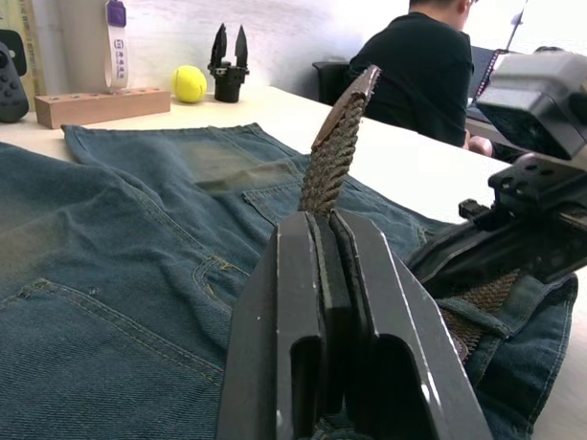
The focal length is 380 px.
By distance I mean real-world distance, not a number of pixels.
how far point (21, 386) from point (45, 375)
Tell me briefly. Approximately 0.010 m.
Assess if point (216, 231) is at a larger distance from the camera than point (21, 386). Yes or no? yes
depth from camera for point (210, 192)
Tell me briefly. Roughly 0.383 m.
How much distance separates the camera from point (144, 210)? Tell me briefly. About 0.314 m.
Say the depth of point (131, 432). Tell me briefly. Depth: 0.169 m.
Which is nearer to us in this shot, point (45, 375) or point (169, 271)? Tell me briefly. Going with point (45, 375).
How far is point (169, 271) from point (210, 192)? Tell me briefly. Close to 0.141 m.
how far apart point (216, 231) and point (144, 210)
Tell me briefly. Somewhere around 0.063 m.
